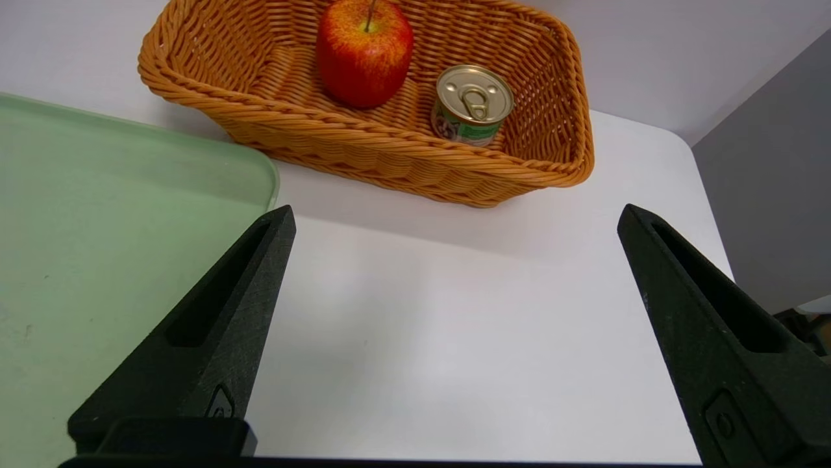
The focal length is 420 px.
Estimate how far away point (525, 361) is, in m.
0.30
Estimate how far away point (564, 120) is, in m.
0.32
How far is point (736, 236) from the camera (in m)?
0.69
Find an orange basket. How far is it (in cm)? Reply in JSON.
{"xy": [226, 57], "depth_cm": 32.0}
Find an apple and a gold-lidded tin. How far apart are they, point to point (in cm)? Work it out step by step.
Apple: pixel (365, 31), depth ≈ 31.5 cm
Gold-lidded tin: pixel (474, 103), depth ≈ 35.0 cm
Gap in the image plane ≈ 9.7 cm
Depth gap = 35.0 - 31.5 = 3.5 cm
Total distance = sqrt(gap in the image plane^2 + depth gap^2) = sqrt(9.7^2 + 3.5^2) = 10.3 cm
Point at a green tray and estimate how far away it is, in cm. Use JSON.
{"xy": [131, 197], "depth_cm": 28.9}
